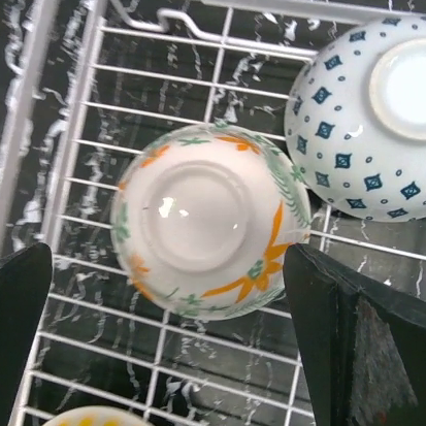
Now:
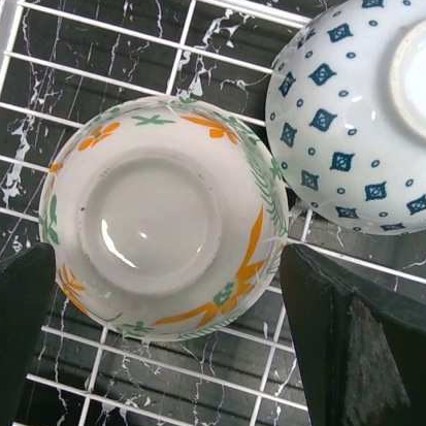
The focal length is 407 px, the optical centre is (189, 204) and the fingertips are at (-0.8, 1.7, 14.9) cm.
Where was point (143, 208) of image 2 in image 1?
[190, 205]
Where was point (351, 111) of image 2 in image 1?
[345, 121]
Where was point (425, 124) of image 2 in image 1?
[402, 124]
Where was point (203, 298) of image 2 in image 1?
[239, 273]
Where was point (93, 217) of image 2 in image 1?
[153, 213]
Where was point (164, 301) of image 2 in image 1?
[208, 275]
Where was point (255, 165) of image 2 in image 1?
[275, 170]
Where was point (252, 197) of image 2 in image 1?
[272, 193]
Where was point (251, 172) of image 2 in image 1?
[271, 175]
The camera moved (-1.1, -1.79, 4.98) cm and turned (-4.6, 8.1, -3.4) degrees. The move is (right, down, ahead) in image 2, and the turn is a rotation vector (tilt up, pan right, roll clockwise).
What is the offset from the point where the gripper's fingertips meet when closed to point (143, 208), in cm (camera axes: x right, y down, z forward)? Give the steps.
Match in image 1: (190, 205)
Lens distortion: small
Corrected for the turn = (190, 205) rotated by (4.6, -8.1, 3.4) degrees = (133, 170)
Parallax in y = 170 - 208 = -38 px
Pixels from centre = 170 - 204 = -34 px
Depth = (focal length * move down - pixels from centre * move ahead) / parallax = (407 * (-1.79) - (-34) * 4.98) / (-38) = (-728.53 - (-169.32)) / (-38) = -559.21 / (-38) = 14.7 cm
Right of the camera = (x - centre x) * depth / focal length = (143 - 189) * 14.7 / 407 = -1.7 cm
Down from the camera = (y - centre y) * depth / focal length = (208 - 204) * 14.7 / 407 = 0.1 cm
Offset = (right, down, depth) - fingertips = (-1.7, 0.1, 14.7) - (-0.8, 1.7, 14.9) = (-0.9, -1.6, -0.2) cm
Would the fingertips close on that exact spot? maybe
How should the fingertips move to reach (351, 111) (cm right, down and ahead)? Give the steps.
Match in image 1: (345, 121)
Lens distortion: small
Corrected for the turn = (345, 121) rotated by (4.6, -8.1, 3.4) degrees = (290, 98)
Parallax in x = 290 - 351 = -61 px
Pixels from centre = 290 - 189 = 101 px
Depth = (focal length * move right - pixels from centre * move ahead) / parallax = (407 * (-1.1) - 101 * 4.98) / (-61) = (-447.7 - 502.98) / (-61) = -950.68 / (-61) = 15.6 cm
Right of the camera = (x - centre x) * depth / focal length = (351 - 189) * 15.6 / 407 = 6.2 cm
Down from the camera = (y - centre y) * depth / focal length = (111 - 204) * 15.6 / 407 = -3.6 cm
Offset = (right, down, depth) - fingertips = (6.2, -3.6, 15.6) - (-0.8, 1.7, 14.9) = (7.0, -5.3, 0.7) cm
Would the fingertips close on that exact spot? no
